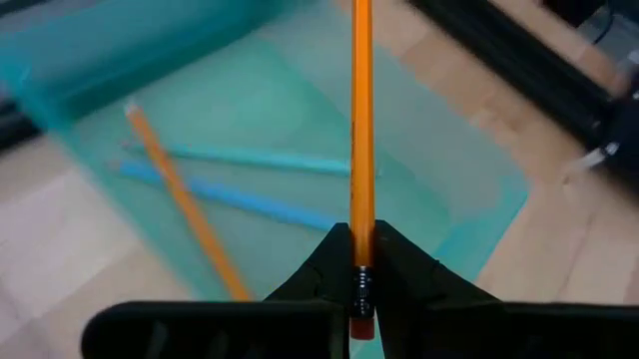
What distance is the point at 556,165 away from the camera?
300mm

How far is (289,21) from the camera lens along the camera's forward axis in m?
0.285

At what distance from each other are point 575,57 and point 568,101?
0.252 ft

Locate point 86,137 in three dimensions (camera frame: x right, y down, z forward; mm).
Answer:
(-145, -28, 197)

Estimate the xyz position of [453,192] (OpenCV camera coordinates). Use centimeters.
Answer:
(10.6, 0.8, 26.0)

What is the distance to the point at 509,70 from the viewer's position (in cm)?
32.8

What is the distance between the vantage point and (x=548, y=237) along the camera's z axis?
0.264 meters

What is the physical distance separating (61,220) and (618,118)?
1.515 feet

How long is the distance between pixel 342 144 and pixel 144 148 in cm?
13.9

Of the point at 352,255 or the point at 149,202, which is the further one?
the point at 149,202

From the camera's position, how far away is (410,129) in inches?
10.91

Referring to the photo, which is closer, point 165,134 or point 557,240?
point 165,134

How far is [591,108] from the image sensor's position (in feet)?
1.053

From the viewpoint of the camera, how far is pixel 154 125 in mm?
215

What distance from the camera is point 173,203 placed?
0.652ft

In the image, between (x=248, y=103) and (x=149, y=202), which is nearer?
(x=149, y=202)

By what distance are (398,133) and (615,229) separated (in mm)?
215

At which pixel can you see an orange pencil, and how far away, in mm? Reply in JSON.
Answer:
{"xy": [360, 130], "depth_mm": 100}
